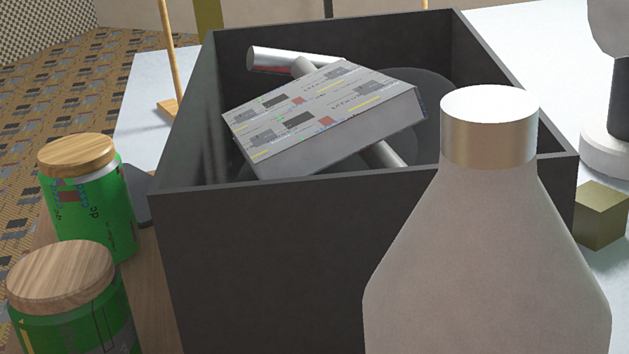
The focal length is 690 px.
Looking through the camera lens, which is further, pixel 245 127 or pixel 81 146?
pixel 81 146

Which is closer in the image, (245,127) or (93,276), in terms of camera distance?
(93,276)

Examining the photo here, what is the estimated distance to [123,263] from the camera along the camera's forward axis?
0.710m

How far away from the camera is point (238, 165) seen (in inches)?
34.53

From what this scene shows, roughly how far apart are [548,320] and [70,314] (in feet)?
1.233

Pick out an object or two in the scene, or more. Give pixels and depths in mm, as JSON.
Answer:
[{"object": "cube", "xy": [599, 215], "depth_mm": 638}, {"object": "jar", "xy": [71, 301], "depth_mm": 490}, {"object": "book", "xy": [322, 119], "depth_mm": 536}]

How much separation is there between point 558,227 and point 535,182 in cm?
1.7

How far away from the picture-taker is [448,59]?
0.850 meters

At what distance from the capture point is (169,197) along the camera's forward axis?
1.572 feet

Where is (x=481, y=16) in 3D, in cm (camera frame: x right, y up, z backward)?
(33.0, 31.7, -136.1)

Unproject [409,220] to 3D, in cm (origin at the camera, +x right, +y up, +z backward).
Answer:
(3.3, -1.5, -24.1)

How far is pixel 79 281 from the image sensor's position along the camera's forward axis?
1.637 feet

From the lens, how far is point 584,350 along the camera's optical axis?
0.220 m

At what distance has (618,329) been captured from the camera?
562 mm

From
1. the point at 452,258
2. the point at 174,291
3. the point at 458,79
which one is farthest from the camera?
the point at 458,79

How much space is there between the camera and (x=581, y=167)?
80.1 cm

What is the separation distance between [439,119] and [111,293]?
12.24 inches
